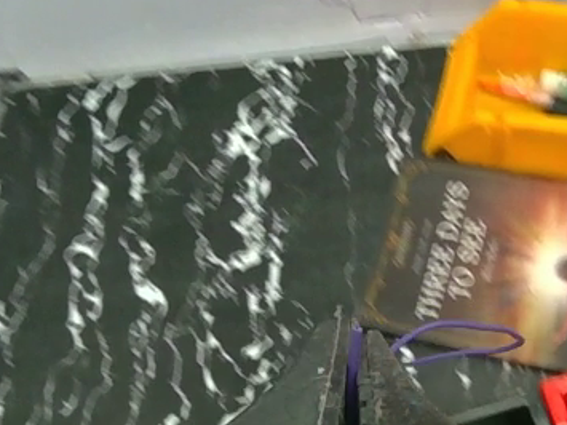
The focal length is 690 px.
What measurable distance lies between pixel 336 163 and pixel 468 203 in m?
0.121

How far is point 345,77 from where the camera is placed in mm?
632

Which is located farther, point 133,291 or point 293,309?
point 133,291

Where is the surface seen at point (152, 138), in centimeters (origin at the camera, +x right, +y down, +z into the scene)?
(-11.5, -6.6, 64.4)

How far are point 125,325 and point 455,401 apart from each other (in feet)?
0.854

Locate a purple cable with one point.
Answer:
[462, 331]

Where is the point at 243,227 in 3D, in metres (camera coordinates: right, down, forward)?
(-0.031, 0.013, 0.573)

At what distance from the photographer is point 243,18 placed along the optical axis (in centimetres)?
65.5

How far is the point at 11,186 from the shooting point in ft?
2.137

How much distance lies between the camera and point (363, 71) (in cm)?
63.1

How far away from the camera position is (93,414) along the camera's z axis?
20.35 inches

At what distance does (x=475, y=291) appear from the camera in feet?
1.597

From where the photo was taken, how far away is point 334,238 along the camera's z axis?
547 mm

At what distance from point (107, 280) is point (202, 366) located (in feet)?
0.380

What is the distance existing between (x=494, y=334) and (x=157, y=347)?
0.826 ft

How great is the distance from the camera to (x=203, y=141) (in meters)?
0.629

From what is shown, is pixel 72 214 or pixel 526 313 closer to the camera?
pixel 526 313

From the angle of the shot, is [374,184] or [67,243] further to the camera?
[67,243]
